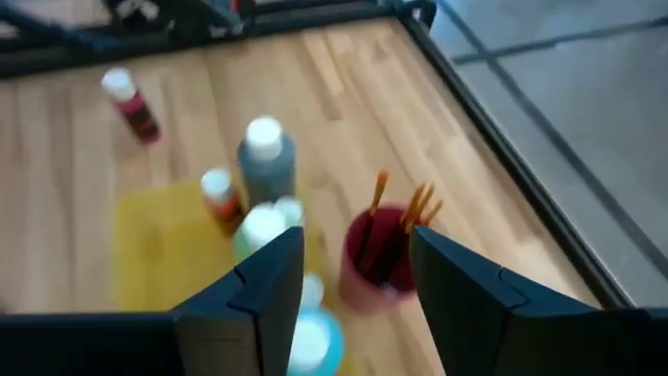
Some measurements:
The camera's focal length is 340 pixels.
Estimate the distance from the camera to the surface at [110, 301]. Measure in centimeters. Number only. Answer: 34.5
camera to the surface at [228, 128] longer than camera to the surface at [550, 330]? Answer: Yes.
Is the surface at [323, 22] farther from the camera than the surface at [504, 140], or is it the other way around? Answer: surface at [323, 22]
